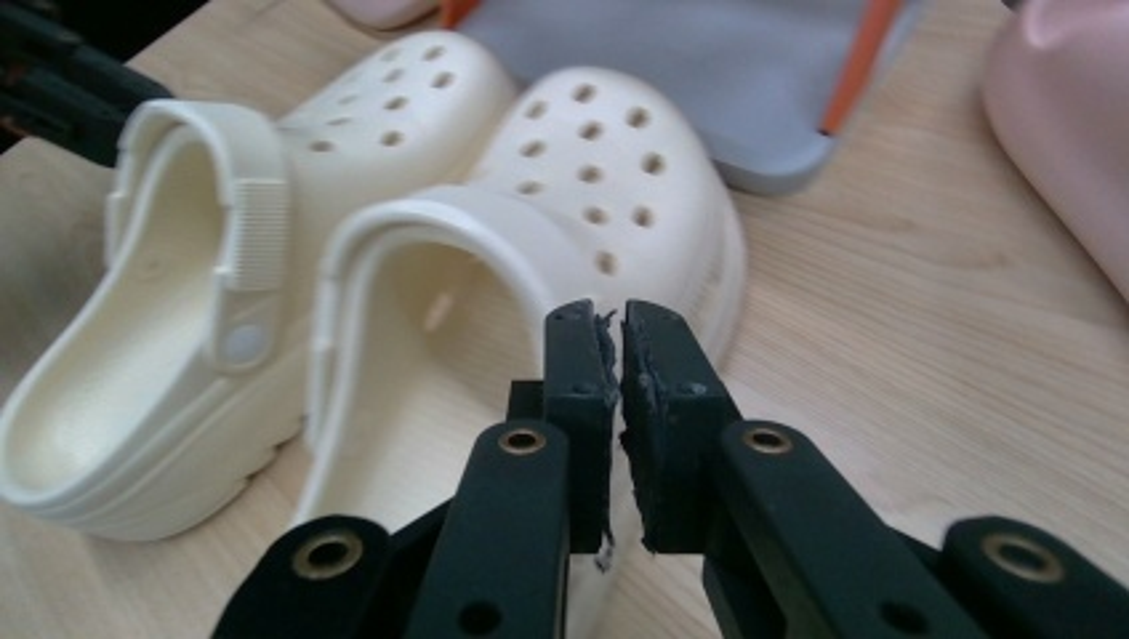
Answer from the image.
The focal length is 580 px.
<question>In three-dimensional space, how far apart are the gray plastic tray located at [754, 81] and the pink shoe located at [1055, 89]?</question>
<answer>115mm.</answer>
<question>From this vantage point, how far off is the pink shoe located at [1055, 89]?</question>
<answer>204mm.</answer>
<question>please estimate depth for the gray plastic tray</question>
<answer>276mm.</answer>
